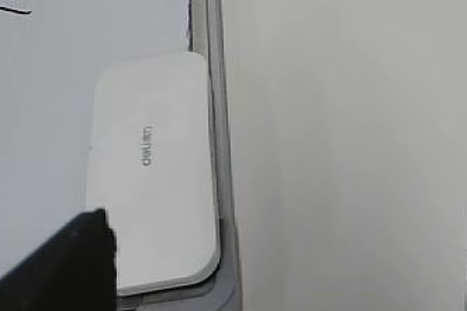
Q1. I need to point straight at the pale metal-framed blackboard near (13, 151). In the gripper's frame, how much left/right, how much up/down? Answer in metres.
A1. left by 0.147 metres / down by 0.105 metres

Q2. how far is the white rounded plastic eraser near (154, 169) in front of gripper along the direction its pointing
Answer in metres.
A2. 0.193 metres

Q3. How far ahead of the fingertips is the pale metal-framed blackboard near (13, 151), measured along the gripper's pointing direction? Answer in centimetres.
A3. 24.1 centimetres

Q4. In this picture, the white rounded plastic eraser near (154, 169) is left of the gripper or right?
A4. left

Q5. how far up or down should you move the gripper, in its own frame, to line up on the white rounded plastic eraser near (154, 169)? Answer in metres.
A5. down by 0.091 metres

